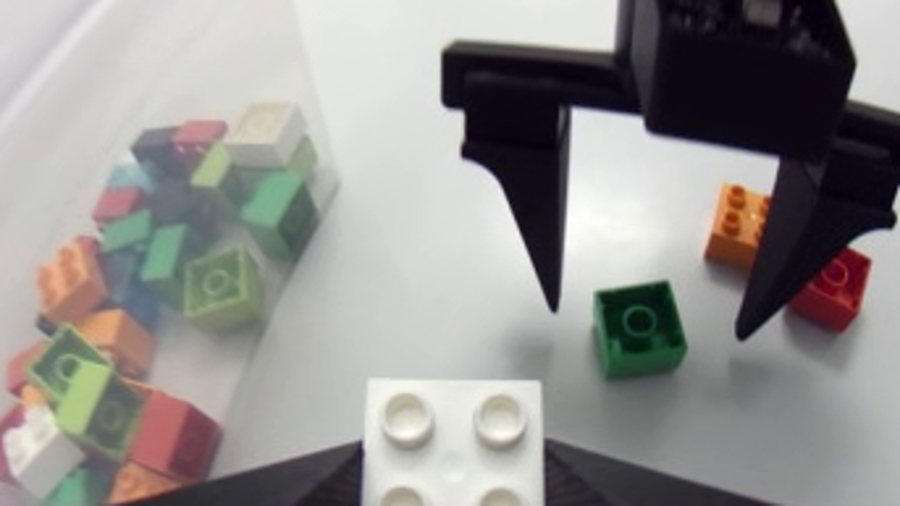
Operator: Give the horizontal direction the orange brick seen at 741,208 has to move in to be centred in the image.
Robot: Left
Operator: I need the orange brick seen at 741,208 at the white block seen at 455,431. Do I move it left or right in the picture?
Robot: Left
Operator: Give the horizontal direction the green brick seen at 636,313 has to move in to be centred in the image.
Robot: Left
